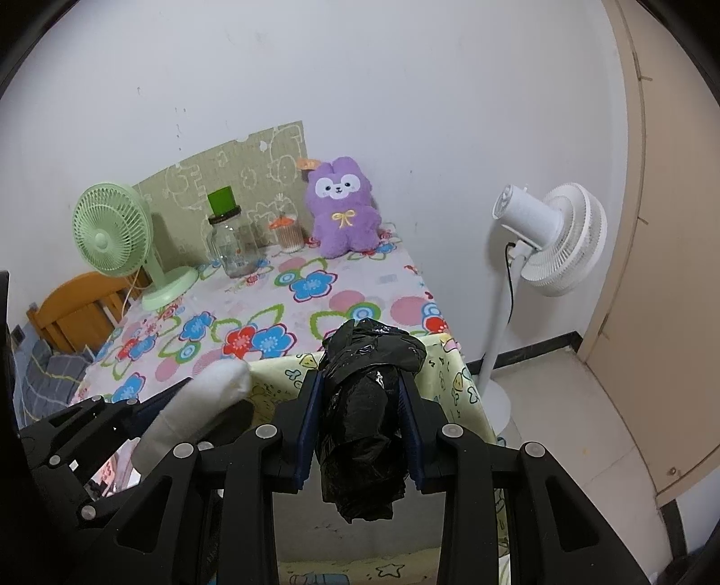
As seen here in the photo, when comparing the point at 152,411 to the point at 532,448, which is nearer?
the point at 532,448

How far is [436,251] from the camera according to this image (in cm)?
71.5

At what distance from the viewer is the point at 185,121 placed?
0.441 m

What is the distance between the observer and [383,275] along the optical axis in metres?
0.455

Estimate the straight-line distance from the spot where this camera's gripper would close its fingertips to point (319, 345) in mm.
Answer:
222

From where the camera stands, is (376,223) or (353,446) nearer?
(353,446)

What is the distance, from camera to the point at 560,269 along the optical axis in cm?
45.7

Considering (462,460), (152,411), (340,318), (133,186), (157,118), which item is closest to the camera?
(462,460)

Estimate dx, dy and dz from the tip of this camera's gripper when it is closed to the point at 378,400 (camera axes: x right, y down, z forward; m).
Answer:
(0.006, -0.003, -0.033)

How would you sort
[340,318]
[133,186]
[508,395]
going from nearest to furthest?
[340,318]
[133,186]
[508,395]

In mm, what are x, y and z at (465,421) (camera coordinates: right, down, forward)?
(65, 68, 148)

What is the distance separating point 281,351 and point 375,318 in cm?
13.1

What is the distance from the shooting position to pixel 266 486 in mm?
61

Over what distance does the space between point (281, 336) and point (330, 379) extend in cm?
27.7

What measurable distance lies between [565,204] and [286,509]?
0.722 meters

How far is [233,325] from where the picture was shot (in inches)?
16.16

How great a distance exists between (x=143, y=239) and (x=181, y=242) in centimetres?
21.1

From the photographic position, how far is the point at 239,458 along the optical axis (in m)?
0.063

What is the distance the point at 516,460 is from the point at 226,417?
0.430 ft

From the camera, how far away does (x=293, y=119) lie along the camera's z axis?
48.9 cm

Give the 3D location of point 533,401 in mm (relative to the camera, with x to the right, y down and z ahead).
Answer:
(728, 386, 939)

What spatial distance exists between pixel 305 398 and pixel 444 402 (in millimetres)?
125

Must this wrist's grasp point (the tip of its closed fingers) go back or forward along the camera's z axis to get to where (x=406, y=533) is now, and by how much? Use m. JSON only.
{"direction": "forward", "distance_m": 0.023}

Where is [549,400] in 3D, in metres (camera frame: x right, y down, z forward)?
(0.806, 0.387, 0.915)

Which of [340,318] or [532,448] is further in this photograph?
[340,318]

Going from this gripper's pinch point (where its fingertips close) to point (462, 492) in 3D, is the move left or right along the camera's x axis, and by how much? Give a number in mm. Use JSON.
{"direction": "right", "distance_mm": 24}

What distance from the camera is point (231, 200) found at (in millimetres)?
470
